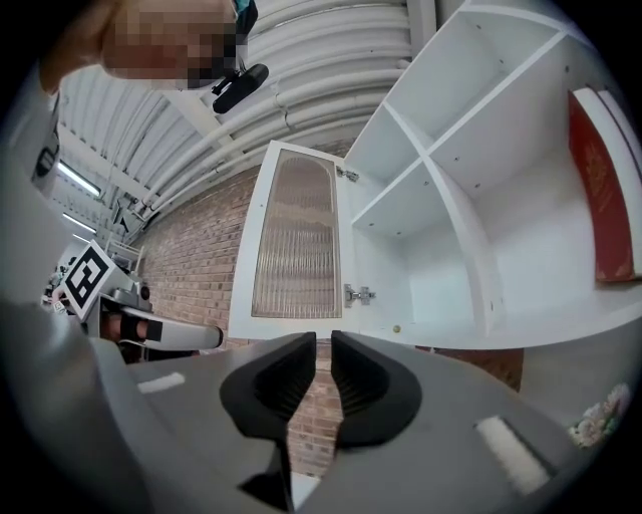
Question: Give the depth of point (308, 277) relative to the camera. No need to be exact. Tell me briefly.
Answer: Roughly 36 cm from the viewpoint.

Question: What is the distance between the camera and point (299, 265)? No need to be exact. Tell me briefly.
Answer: 36 cm, roughly.

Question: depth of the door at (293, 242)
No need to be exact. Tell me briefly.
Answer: 38 cm.

